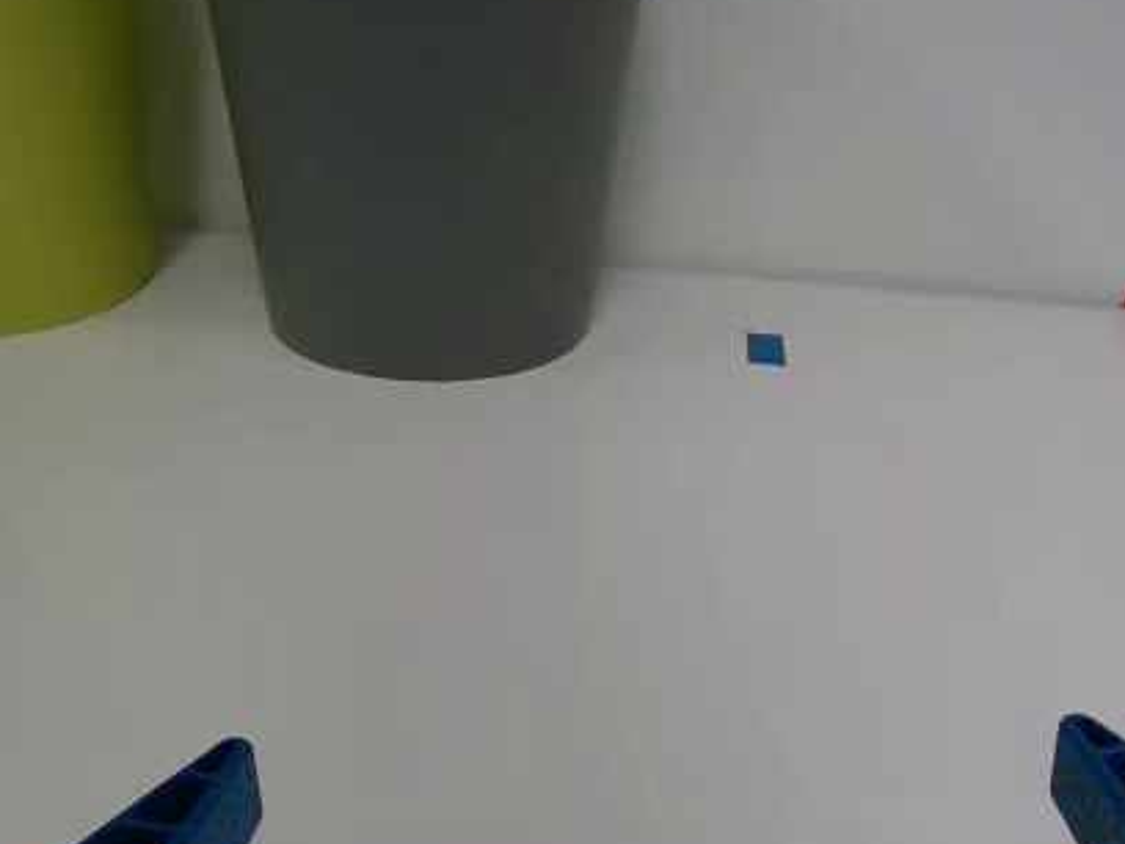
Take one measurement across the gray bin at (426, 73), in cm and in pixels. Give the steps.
Physical size ≈ 17.1 cm
Edges: (219, 66), (625, 104)
Size in the image = √((625 - 219)² + (104 - 66)²) = 408 px
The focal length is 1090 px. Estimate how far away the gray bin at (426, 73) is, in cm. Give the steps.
Distance from the camera = focal length × physical size / size in the image = 1090 × 17.1 / 408 = 45.7 cm
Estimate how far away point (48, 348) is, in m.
0.494
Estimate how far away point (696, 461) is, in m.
0.440
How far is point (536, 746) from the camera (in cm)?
29.5
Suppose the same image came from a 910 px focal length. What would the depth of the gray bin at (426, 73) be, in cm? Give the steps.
Distance from the camera = focal length × physical size / size in the image = 910 × 17.1 / 408 = 38.1 cm
